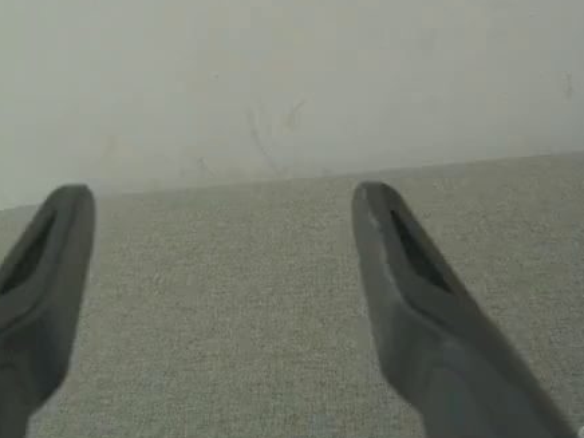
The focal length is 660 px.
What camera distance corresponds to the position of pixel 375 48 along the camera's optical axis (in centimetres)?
54.3

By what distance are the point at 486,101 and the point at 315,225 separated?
245mm

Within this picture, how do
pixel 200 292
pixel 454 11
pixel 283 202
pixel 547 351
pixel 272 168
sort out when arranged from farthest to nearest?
pixel 272 168
pixel 454 11
pixel 283 202
pixel 200 292
pixel 547 351

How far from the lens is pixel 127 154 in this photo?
630mm

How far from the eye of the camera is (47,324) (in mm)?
86

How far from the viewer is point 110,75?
0.579 m

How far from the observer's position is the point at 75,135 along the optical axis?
2.045ft

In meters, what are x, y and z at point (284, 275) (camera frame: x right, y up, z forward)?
(-0.005, -0.029, 0.362)

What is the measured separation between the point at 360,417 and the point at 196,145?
39.2 cm

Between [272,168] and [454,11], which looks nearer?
[454,11]

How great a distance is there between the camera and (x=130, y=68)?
0.574 metres

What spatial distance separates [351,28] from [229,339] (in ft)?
1.009

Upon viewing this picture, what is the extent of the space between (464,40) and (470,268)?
0.261 metres

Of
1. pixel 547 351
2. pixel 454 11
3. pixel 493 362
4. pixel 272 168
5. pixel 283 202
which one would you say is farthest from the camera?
pixel 272 168

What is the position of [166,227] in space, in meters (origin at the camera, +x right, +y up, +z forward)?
(-0.083, -0.005, 0.435)

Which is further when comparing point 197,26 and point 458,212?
point 197,26

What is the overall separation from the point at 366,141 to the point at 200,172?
0.531 ft

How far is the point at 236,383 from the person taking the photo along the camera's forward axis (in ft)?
0.983

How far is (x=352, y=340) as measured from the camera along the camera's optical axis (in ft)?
1.010

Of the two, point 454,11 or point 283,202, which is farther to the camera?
point 454,11

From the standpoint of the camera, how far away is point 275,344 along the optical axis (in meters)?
0.316

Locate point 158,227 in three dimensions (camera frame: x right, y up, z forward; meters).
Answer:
(-0.088, -0.005, 0.437)

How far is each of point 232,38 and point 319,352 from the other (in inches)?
12.88
